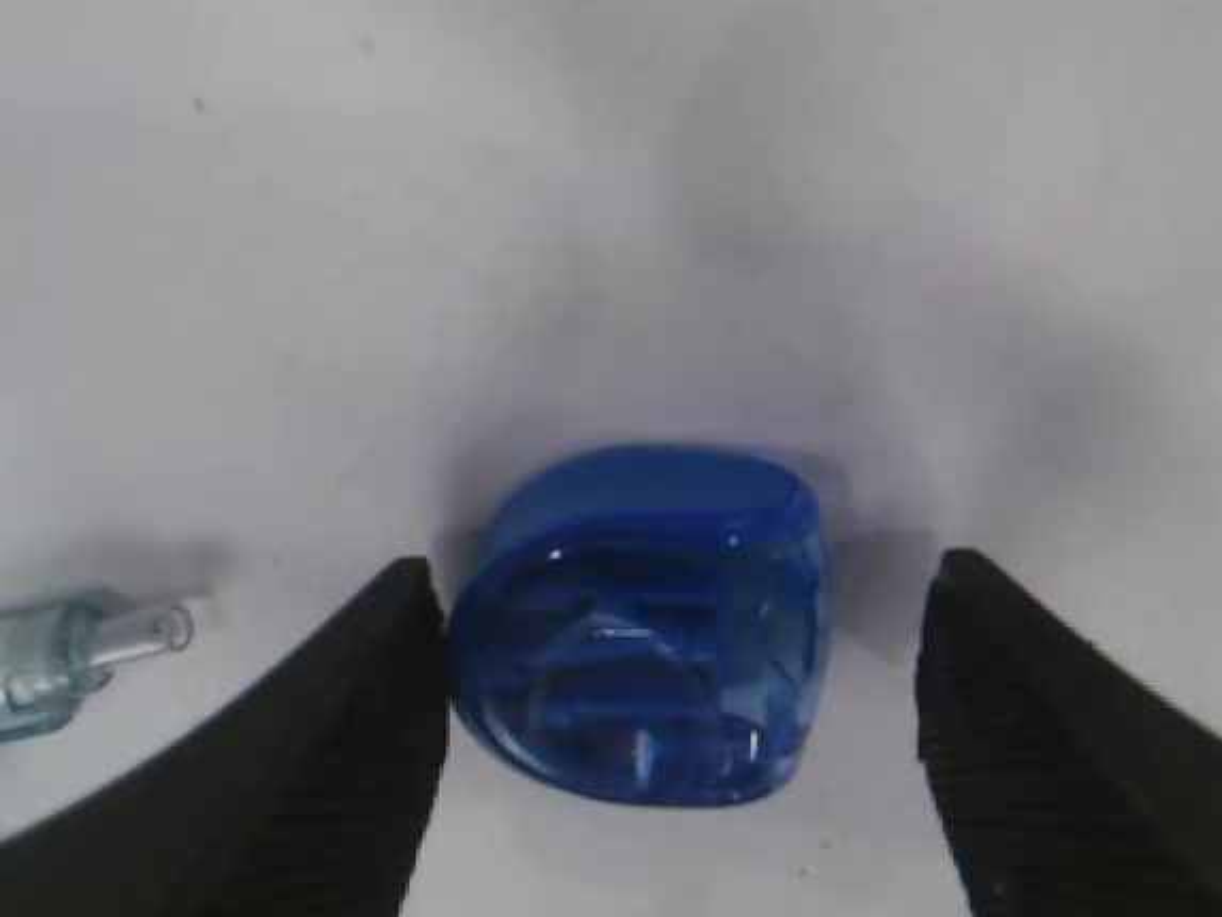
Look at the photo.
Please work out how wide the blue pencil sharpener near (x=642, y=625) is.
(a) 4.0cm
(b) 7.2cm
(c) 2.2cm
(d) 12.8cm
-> (a)
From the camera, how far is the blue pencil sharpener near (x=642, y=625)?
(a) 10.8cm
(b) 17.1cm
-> (a)
